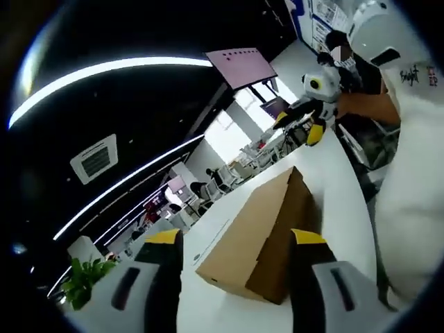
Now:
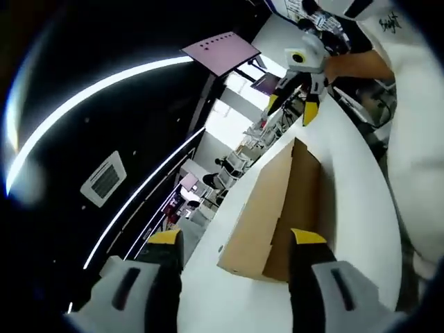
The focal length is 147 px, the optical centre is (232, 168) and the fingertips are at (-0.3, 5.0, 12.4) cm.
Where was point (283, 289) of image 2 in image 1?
[256, 306]
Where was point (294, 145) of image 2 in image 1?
[292, 173]
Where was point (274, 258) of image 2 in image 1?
[258, 274]
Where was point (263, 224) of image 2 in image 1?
[251, 241]
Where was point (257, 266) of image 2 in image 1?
[240, 278]
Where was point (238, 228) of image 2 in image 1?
[223, 240]
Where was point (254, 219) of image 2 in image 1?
[241, 235]
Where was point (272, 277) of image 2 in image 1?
[254, 291]
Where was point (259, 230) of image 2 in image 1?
[245, 246]
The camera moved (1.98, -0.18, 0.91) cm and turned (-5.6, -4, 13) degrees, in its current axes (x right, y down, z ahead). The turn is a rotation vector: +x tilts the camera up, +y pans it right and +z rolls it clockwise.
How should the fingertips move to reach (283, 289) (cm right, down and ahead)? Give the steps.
Match in image 1: (256, 306)
Lens distortion: too large to triangulate
Depth ≈ 17.5 cm
Right of the camera ≈ 8.7 cm
Down from the camera ≈ 20.8 cm
Offset = (right, down, depth) - fingertips = (8.7, 20.8, 17.5) - (-0.3, 5.0, 12.4) = (9.0, 15.8, 5.1) cm
Between the fingers? no
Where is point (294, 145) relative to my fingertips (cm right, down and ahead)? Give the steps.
Match in image 1: (292, 173)
Lens distortion: small
Corrected for the turn = (292, 173) rotated by (5.6, 4, -13) degrees = (303, 143)
Shift in x = 303 - 294 = 9 px, too small to triangulate
Depth ≈ 30.3 cm
Right of the camera ≈ 13.8 cm
Down from the camera ≈ -5.1 cm
Offset = (right, down, depth) - fingertips = (13.8, -5.1, 30.3) - (-0.3, 5.0, 12.4) = (14.1, -10.1, 17.9) cm
Between the fingers? no
